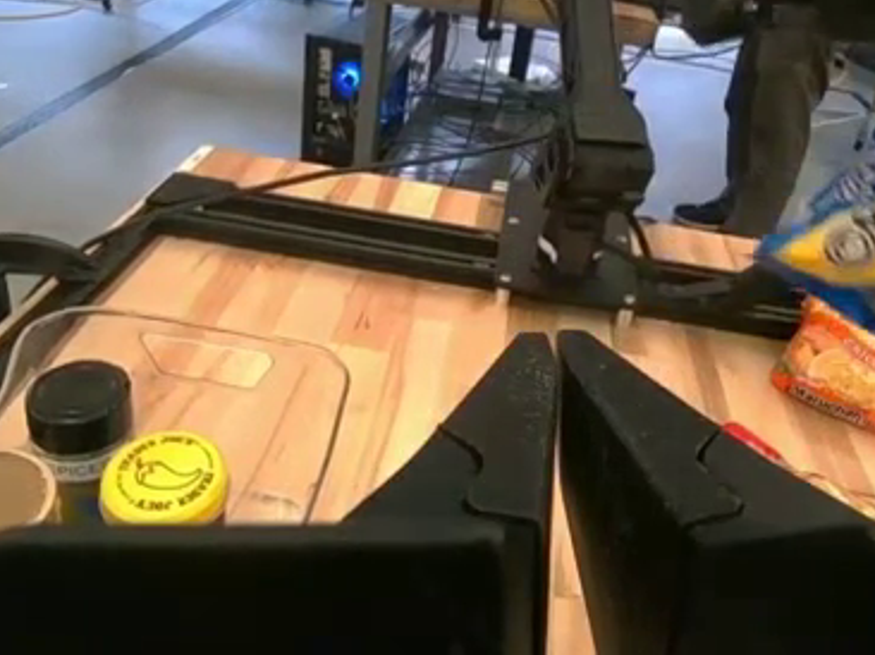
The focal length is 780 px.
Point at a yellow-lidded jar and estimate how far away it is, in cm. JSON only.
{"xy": [163, 474], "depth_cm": 31.3}
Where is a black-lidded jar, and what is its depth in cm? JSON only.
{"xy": [80, 412], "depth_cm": 34.4}
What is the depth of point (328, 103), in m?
2.52
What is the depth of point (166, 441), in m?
0.33
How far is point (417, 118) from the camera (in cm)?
270.6
